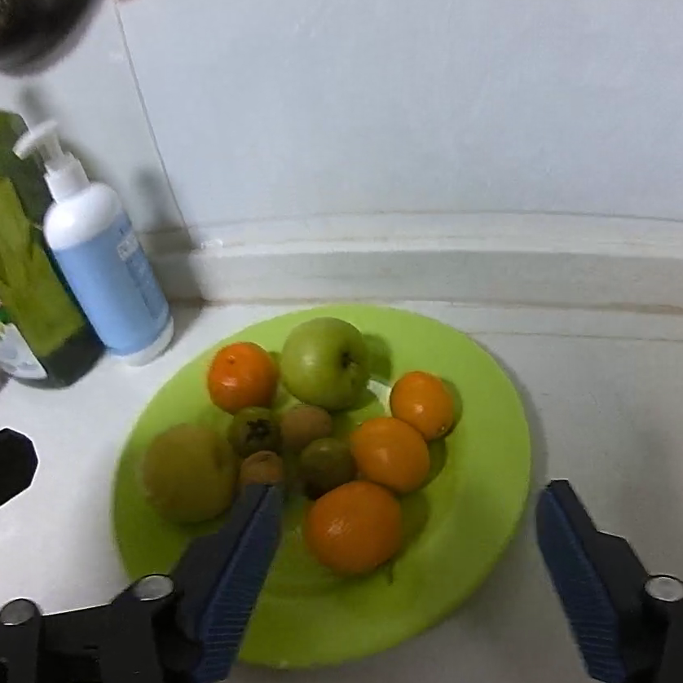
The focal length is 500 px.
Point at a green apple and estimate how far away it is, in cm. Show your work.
Location: (326, 361)
Opposite edges: (283, 347), (370, 378)
Size in the image = √((370 − 283)² + (378 − 347)²) = 92 px
Actual size ≈ 4.9 cm
Depth = focal length × actual size ÷ size in the image = 500 × 4.9 ÷ 92 = 26.6 cm
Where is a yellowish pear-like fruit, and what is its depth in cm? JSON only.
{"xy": [190, 473], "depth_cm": 20.8}
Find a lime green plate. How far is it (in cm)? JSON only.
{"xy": [483, 445], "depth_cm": 23.6}
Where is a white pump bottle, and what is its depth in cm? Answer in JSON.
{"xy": [104, 266], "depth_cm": 28.0}
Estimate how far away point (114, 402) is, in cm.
31.4
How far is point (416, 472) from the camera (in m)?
0.220
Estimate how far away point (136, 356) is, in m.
0.331
